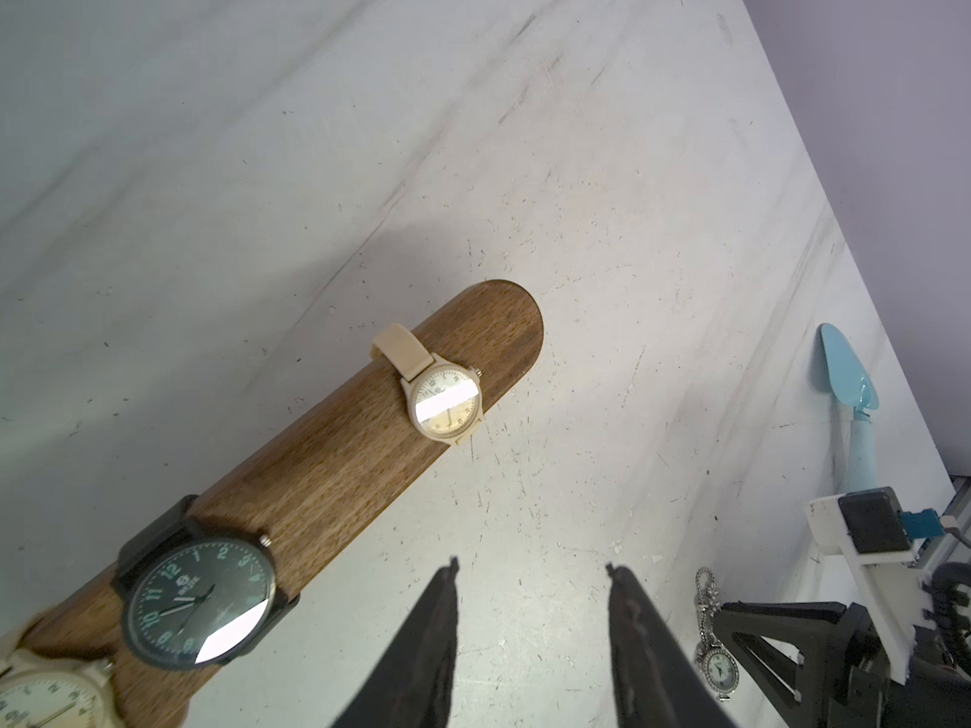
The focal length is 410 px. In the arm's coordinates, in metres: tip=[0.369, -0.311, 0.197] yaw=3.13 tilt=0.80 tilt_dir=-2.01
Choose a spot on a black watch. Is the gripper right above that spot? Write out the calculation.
Black watch: at (195, 605)
Where the gripper would land: (428, 514)
Gap right in the image ~ -0.087 m
Gap up in the image ~ -0.015 m
Image right, in the arm's axes = (cos(yaw), sin(yaw)) = (cos(3.13), sin(3.13)) = (-1.000, 0.012)
Image up, in the arm's axes = (-sin(yaw), cos(yaw)) = (-0.012, -1.000)
Move = gap right * image right + gap up * image up = -0.087 * (-1.000, 0.012) + (-0.015) * (-0.012, -1.000) = (0.087, 0.014) m
Target = tip + move = (0.369, -0.311) + (0.087, 0.014) = (0.456, -0.297) m
Distance to move = sqrt(0.087**2 + 0.014**2) = 0.088 m
Lined up (within 0.02 m)? 0.088 >= 0.02, so no
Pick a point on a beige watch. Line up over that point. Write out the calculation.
Beige watch: at (449, 404)
Where the gripper would land: (428, 514)
Gap right in the image ~ -0.007 m (measured parallel to the ground, though from here the point appears right of the landing spot)
Gap up in the image ~ 0.051 m
Image right, in the arm's axes = (cos(yaw), sin(yaw)) = (cos(3.13), sin(3.13)) = (-1.000, 0.012)
Image up, in the arm's axes = (-sin(yaw), cos(yaw)) = (-0.012, -1.000)
Move = gap right * image right + gap up * image up = -0.007 * (-1.000, 0.012) + 0.051 * (-0.012, -1.000) = (0.006, -0.051) m
Target = tip + move = (0.369, -0.311) + (0.006, -0.051) = (0.375, -0.362) m
Distance to move = sqrt(0.006**2 + (-0.051)**2) = 0.051 m
Lined up already (within 0.02 m)? 0.051 >= 0.02, so no
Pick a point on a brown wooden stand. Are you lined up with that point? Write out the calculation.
Brown wooden stand: at (355, 453)
Where the gripper would land: (428, 514)
Gap right in the image ~ -0.042 m
Gap up in the image ~ 0.032 m
Image right, in the arm's axes = (cos(yaw), sin(yaw)) = (cos(3.13), sin(3.13)) = (-1.000, 0.012)
Image up, in the arm's axes = (-sin(yaw), cos(yaw)) = (-0.012, -1.000)
Move = gap right * image right + gap up * image up = -0.042 * (-1.000, 0.012) + 0.032 * (-0.012, -1.000) = (0.042, -0.033) m
Target = tip + move = (0.369, -0.311) + (0.042, -0.033) = (0.411, -0.344) m
Distance to move = sqrt(0.042**2 + (-0.033)**2) = 0.053 m
Lined up (within 0.02 m)? 0.053 >= 0.02, so no
